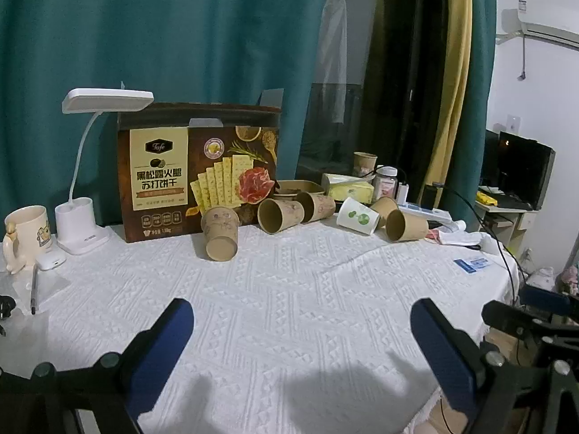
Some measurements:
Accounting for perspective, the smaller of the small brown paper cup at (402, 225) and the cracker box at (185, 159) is the small brown paper cup.
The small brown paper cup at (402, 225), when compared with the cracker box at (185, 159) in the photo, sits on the right.
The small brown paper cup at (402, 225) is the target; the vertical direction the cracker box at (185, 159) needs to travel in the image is down.
